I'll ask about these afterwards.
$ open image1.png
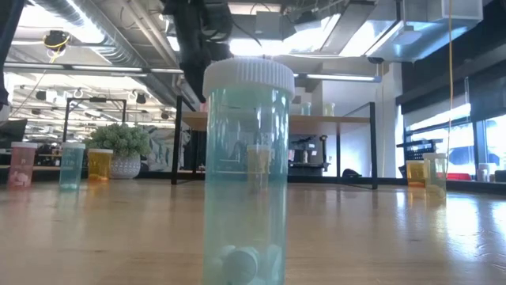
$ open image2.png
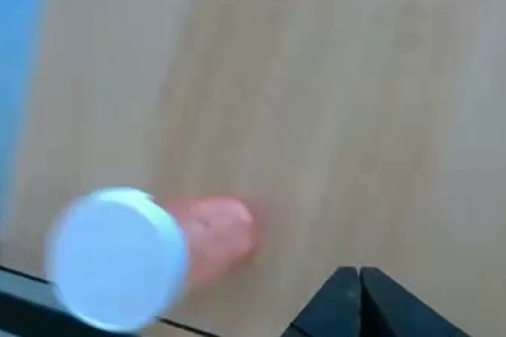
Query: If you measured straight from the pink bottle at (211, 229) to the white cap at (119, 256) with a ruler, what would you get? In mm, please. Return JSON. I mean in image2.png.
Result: {"answer_mm": 40}
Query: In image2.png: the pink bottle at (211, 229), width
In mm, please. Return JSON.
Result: {"answer_mm": 25}
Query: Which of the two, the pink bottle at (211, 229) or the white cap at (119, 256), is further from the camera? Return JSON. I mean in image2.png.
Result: {"answer": "pink bottle"}
